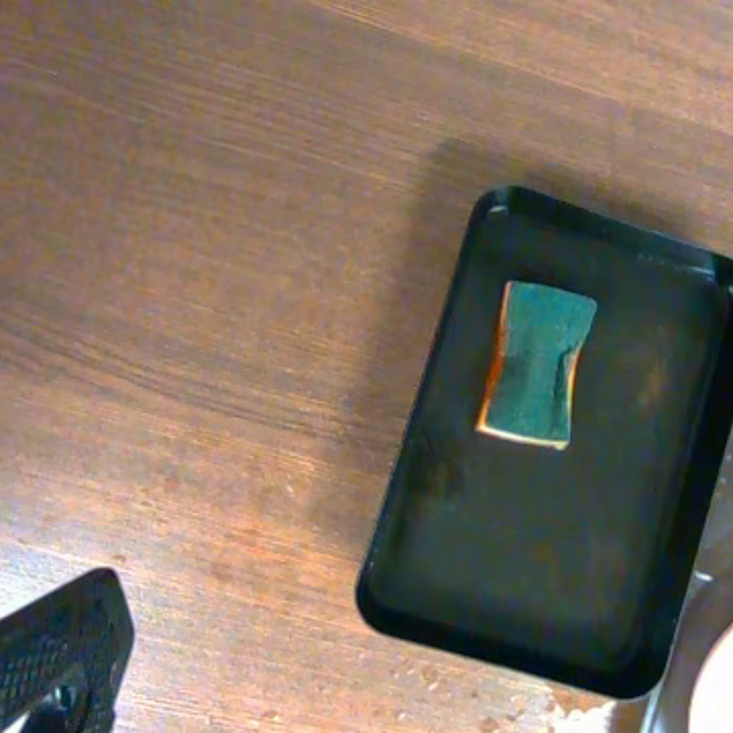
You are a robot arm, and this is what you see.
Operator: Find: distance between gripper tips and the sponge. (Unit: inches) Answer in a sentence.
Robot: The sponge sits 12.6 inches from the gripper's fingertips.
